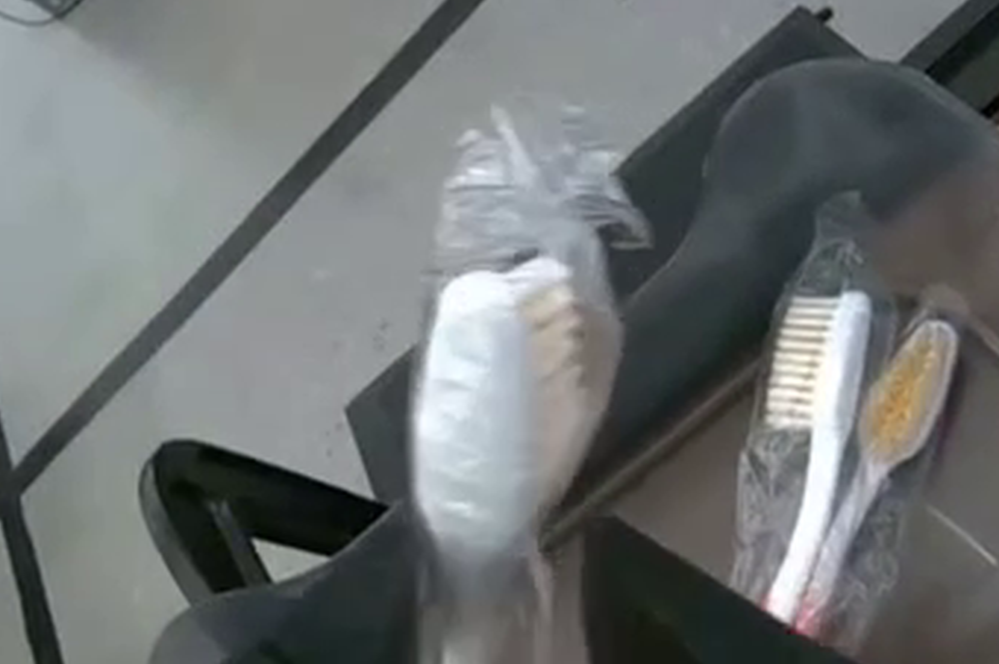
<question>Find the left/right offset of the toothbrush located at column 812, row 395 relative to the tips of the gripper. Reply in plain English.</question>
<answer>My estimate is 71 mm to the right.</answer>
<question>depth from camera for the toothbrush located at column 812, row 395
Reply in plain English.</question>
<answer>It's about 190 mm away.</answer>
